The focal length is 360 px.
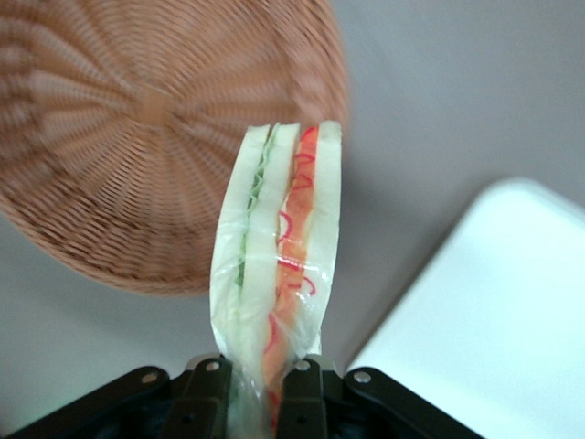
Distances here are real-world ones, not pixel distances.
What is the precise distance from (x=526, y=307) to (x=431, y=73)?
0.743ft

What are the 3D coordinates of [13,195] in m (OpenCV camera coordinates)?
(-0.227, -0.023, 0.284)

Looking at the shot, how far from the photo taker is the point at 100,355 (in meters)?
0.393

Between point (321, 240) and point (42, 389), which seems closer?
point (321, 240)

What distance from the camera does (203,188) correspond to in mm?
302

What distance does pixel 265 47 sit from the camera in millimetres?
260

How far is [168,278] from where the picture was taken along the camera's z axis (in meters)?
0.293

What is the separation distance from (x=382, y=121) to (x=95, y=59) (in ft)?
0.754

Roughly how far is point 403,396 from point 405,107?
23.3cm

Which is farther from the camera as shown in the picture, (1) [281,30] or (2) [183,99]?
(2) [183,99]

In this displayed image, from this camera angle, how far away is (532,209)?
11.55 inches

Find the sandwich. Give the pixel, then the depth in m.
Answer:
(279, 274), 0.132 m

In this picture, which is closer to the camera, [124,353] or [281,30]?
[281,30]

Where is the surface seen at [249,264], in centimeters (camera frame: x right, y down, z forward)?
(-1.7, 1.5, 13.4)

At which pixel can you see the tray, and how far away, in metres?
[511, 312], 0.326 metres

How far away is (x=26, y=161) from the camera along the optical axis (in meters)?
0.294

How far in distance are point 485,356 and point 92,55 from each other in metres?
0.437

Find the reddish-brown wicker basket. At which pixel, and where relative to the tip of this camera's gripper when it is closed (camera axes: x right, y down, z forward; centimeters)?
(137, 155), offset (-12.1, -11.0, 13.4)

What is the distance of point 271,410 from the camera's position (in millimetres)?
118

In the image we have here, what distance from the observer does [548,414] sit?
1.181ft
